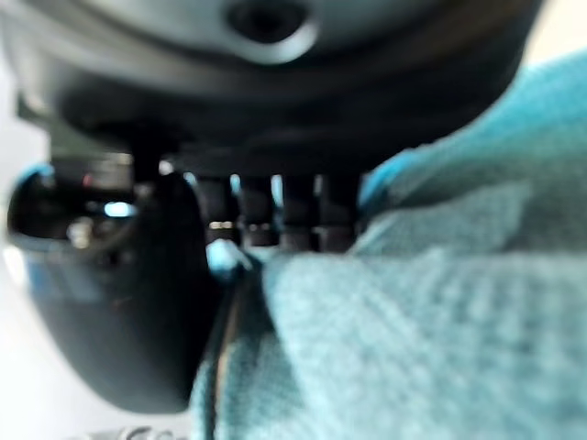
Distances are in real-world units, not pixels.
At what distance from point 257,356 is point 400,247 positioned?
0.05 meters

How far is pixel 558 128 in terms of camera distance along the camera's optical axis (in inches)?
3.38

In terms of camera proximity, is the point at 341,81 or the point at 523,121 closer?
the point at 341,81

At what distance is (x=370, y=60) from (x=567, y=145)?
7.8 cm

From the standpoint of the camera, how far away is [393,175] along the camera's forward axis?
115 mm

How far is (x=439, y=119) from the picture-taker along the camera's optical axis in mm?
61

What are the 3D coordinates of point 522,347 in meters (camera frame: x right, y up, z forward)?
(0.037, -0.019, 0.045)

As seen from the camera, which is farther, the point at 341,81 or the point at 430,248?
the point at 430,248

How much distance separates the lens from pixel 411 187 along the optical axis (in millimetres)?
114

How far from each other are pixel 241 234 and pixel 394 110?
0.08 m

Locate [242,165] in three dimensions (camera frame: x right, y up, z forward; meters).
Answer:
(-0.013, 0.017, 0.075)

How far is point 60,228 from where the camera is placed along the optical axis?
2.14 inches

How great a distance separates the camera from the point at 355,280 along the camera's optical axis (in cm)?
6.5

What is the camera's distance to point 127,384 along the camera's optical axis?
0.06 metres

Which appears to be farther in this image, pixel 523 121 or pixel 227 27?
pixel 523 121

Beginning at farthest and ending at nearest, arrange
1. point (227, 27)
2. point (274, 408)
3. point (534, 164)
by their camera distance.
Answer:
point (534, 164) > point (274, 408) > point (227, 27)

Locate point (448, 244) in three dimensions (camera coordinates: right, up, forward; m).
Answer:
(0.040, -0.004, 0.070)

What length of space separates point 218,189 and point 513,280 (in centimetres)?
9.3

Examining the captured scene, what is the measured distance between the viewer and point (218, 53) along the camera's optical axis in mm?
44

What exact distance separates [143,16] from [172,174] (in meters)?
0.03

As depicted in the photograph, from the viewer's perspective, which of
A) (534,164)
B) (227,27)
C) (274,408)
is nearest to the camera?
(227,27)

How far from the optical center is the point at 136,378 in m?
0.06

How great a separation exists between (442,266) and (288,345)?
39 millimetres
